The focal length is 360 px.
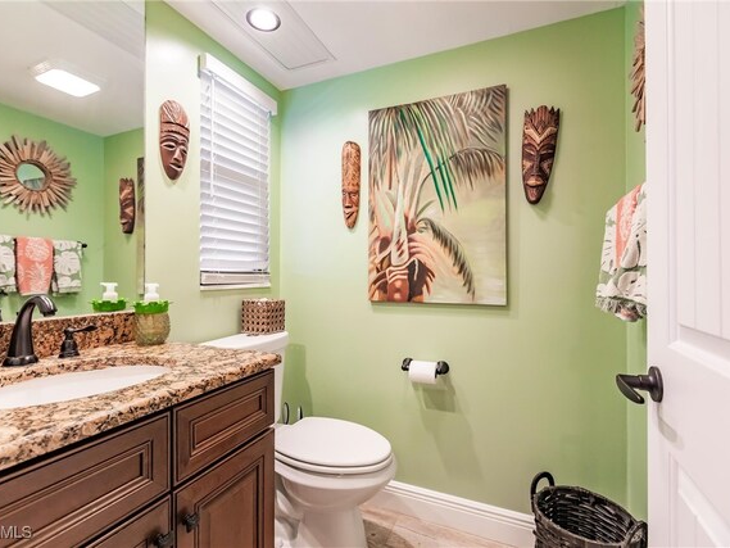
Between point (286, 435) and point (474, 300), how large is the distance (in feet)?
3.38

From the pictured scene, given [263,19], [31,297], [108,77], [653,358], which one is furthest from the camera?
[263,19]

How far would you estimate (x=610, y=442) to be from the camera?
60.4 inches

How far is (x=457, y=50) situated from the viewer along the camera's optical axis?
1.76m

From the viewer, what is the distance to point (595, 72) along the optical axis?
5.08 ft

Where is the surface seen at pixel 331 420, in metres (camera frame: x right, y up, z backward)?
(-0.16, -0.69, -1.70)

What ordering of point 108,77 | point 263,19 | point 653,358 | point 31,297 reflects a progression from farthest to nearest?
1. point 263,19
2. point 108,77
3. point 31,297
4. point 653,358

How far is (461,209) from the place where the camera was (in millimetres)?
1730

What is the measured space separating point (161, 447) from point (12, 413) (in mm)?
265

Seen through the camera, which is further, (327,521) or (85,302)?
(327,521)

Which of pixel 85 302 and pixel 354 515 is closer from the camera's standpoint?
pixel 85 302

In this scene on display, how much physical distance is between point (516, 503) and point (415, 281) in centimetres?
110

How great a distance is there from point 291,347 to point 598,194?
66.7 inches

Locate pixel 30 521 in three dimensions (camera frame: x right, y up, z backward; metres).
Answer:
(-0.52, -0.38, -0.55)

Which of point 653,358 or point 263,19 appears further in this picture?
point 263,19

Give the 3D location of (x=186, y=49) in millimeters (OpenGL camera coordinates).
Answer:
(-774, 972, -1544)

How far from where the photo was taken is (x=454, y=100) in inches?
68.8

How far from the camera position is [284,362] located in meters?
1.99

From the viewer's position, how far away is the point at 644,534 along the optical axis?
118 centimetres

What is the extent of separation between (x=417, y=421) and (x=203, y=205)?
4.83 ft

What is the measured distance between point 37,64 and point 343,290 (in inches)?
57.5

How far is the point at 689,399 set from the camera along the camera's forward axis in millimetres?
583

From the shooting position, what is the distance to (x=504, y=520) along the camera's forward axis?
1646 millimetres
